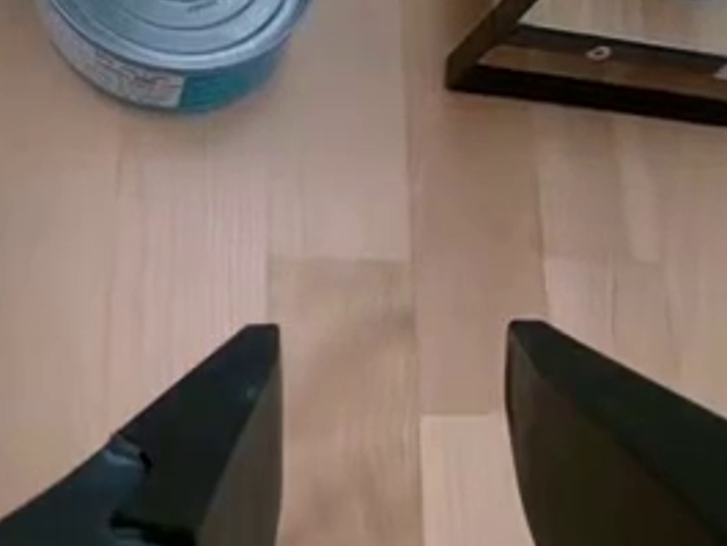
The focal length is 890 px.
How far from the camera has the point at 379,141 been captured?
29.7 centimetres

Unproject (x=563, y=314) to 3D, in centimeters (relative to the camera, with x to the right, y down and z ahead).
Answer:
(6.5, 1.3, 30.1)

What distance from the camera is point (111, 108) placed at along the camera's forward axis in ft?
0.89

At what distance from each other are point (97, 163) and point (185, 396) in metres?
0.20

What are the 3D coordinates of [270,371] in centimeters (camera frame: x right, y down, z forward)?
(-1.0, 1.0, 9.2)

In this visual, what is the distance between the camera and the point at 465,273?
294 millimetres

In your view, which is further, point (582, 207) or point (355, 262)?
point (582, 207)

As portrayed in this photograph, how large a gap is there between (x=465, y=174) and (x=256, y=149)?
7.1cm

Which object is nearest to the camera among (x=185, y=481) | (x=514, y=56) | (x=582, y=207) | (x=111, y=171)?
(x=185, y=481)

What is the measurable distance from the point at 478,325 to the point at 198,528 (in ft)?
0.76

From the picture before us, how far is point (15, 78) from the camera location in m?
0.26

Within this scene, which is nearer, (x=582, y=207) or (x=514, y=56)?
(x=514, y=56)

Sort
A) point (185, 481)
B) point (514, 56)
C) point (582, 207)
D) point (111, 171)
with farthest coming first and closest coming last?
point (582, 207), point (514, 56), point (111, 171), point (185, 481)

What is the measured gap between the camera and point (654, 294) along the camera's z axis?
0.31 m

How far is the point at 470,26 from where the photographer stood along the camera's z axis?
0.32 metres

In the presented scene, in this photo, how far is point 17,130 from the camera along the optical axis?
260 millimetres

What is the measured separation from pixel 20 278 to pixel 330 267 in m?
0.09

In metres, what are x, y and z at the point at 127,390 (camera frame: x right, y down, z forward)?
(-0.067, 0.033, 0.252)

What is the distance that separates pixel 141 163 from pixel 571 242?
146 mm

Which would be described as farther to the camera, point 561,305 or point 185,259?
point 561,305

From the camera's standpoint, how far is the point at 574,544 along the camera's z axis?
0.293 ft

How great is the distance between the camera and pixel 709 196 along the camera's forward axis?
33.1cm

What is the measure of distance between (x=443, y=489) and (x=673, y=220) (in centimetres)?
13.0
